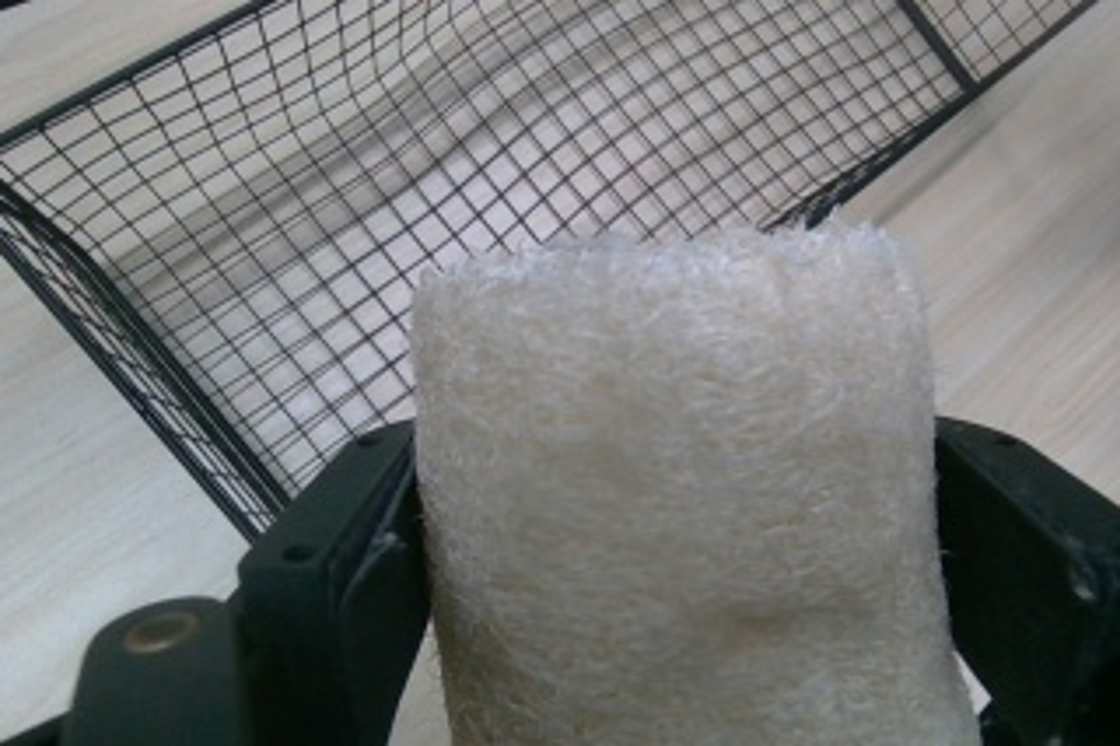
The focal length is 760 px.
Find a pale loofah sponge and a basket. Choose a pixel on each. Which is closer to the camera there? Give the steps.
Pale loofah sponge: at (705, 691), depth ≈ 7.4 cm
Basket: at (341, 145), depth ≈ 28.0 cm
Comparison: 7.4 < 28.0
Closer: pale loofah sponge
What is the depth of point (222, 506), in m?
0.187
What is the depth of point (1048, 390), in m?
0.350
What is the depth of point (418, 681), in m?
0.266
